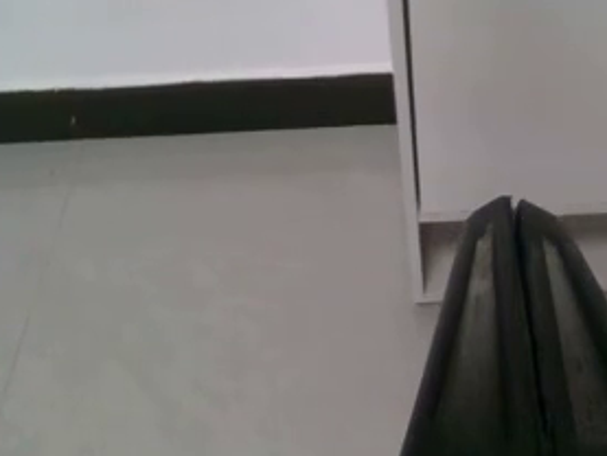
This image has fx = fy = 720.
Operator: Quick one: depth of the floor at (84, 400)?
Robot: 60.3 centimetres, roughly.
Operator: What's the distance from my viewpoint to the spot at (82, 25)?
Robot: Approximately 68.5 centimetres.
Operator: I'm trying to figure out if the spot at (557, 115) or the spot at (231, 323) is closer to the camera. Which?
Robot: The spot at (557, 115) is closer to the camera.
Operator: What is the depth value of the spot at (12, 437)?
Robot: Its depth is about 59.5 centimetres.
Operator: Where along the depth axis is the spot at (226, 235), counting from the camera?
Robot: Roughly 67.9 centimetres from the viewpoint.
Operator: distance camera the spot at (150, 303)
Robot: About 64.9 centimetres from the camera.
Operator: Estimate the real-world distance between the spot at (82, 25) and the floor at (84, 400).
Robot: That's roughly 32.5 centimetres.
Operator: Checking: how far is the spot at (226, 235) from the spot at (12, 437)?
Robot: Estimated: 23.2 centimetres.
